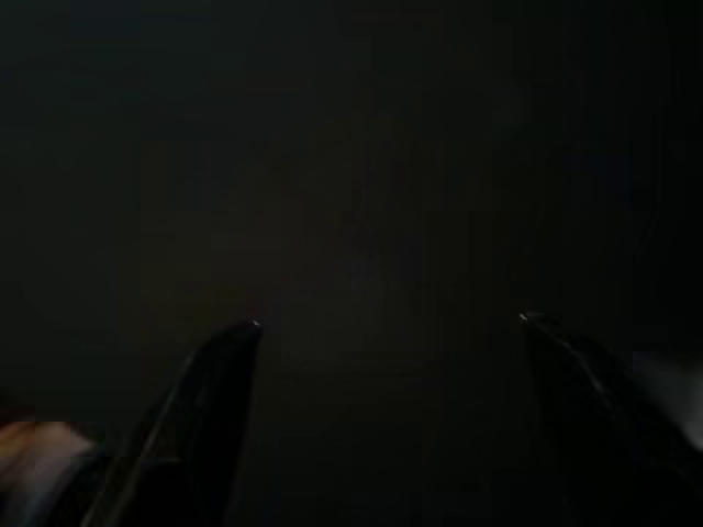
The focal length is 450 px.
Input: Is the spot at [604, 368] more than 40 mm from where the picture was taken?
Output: yes
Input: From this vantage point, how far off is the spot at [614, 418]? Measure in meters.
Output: Close to 0.077 m.
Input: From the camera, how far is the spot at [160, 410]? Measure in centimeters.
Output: Approximately 7.3 cm.
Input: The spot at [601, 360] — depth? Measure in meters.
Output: 0.075 m, roughly.
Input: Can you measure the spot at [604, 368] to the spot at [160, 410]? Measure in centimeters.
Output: Somewhere around 7.4 cm.
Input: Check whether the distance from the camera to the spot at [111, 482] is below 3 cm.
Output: no
